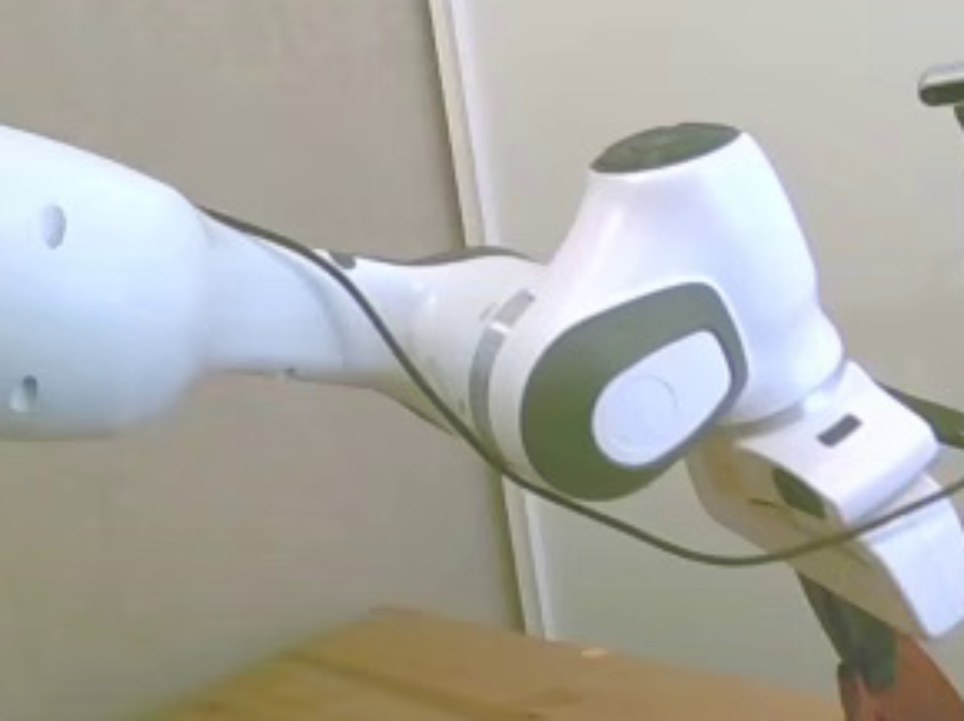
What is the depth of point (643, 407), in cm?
55.5
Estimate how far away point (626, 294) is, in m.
0.558
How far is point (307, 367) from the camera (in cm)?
60.6
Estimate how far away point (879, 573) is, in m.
0.628
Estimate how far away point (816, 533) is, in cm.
66.5
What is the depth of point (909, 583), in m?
0.602
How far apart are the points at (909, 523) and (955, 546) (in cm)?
2.7
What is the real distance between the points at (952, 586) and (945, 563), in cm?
1.3
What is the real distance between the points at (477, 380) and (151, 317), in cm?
16.8
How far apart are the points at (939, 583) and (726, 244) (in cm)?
18.5
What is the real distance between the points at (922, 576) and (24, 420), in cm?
38.3
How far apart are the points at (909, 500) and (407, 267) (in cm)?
26.1
